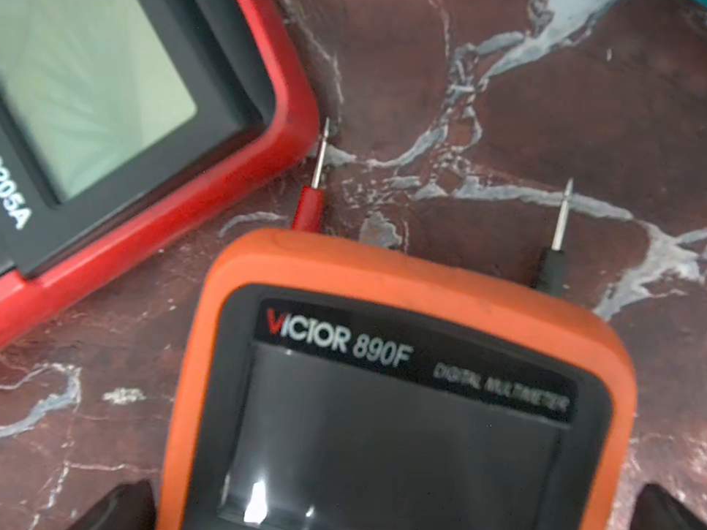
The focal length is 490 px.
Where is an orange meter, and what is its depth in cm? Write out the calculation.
Position in the image: (405, 406)
Opposite edges: (168, 438), (605, 525)
Apparent size = sqrt((605 - 168)**2 + (525 - 438)**2) = 446 px
Actual size ~ 7.7 cm
Depth = focal length * actual size / apparent size = 490 * 7.7 / 446 = 8.5 cm
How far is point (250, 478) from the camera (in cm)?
8.6
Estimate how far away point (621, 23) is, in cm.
12.0
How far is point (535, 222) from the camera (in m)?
0.124
